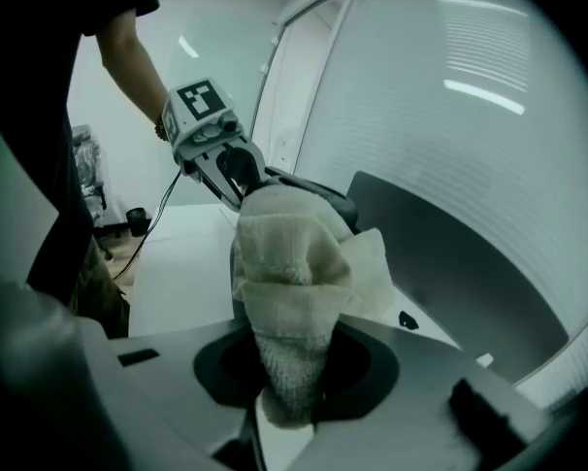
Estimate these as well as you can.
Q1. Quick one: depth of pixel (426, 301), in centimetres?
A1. roughly 29.7 centimetres

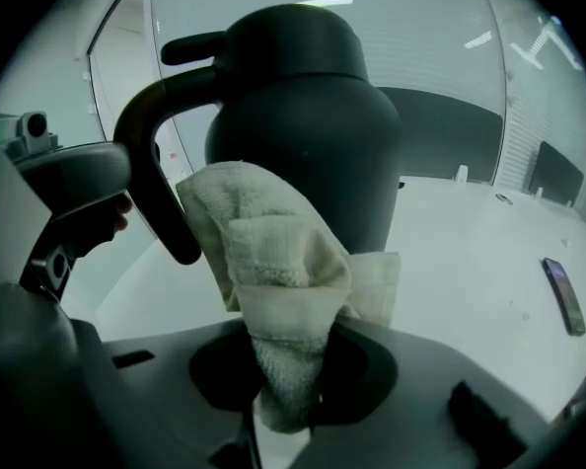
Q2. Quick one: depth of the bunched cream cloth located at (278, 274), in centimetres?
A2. roughly 7.0 centimetres

